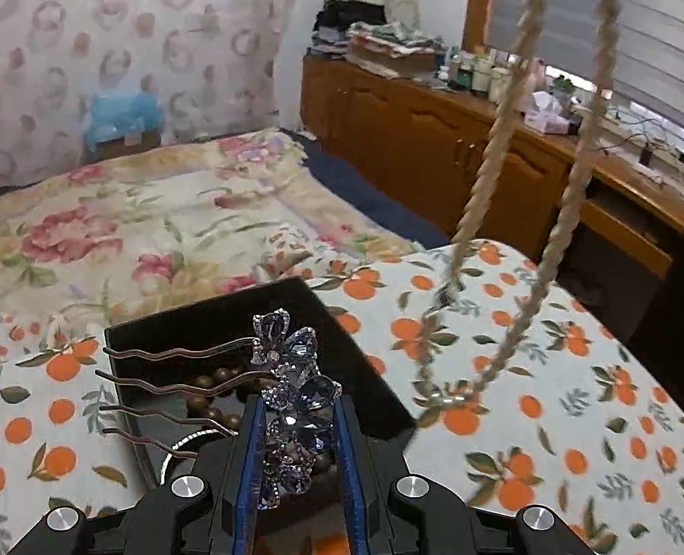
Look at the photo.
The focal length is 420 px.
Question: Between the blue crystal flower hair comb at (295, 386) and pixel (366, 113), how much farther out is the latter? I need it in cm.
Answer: 168.9

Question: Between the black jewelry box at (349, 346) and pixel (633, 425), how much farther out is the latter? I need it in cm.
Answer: 4.4

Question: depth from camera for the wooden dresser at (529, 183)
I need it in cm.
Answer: 125.6

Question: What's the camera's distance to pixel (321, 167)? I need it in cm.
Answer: 129.8

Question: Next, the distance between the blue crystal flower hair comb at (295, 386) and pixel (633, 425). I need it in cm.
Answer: 31.8

